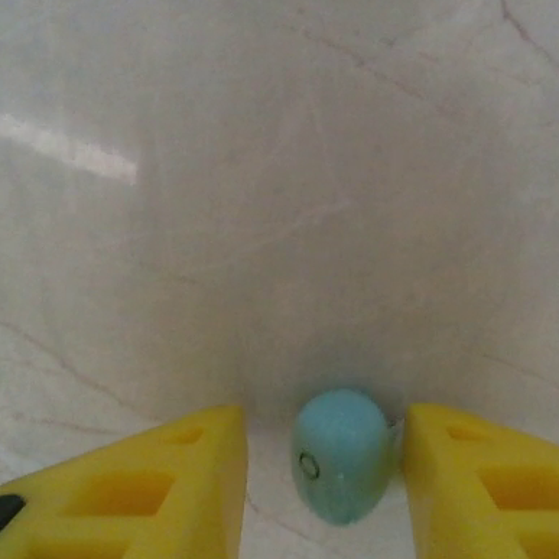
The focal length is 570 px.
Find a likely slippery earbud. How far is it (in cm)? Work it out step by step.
Position in the image: (344, 457)
Opposite edges: (343, 390), (343, 525)
Size in the image = 525 − 390 = 135 px
Real size ≈ 2.1 cm
Distance from the camera = focal length × real size / size in the image = 570 × 2.1 / 135 = 8.9 cm
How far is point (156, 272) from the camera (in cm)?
8.1
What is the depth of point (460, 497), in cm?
6.3
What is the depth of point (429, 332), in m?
0.086
